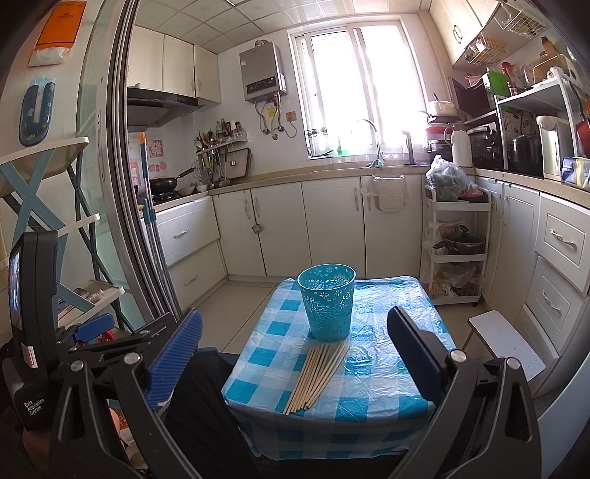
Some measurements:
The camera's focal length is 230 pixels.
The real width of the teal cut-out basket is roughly 11.1 centimeters.
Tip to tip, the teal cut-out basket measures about 19.1 centimeters.
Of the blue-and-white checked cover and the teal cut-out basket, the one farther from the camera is the teal cut-out basket.
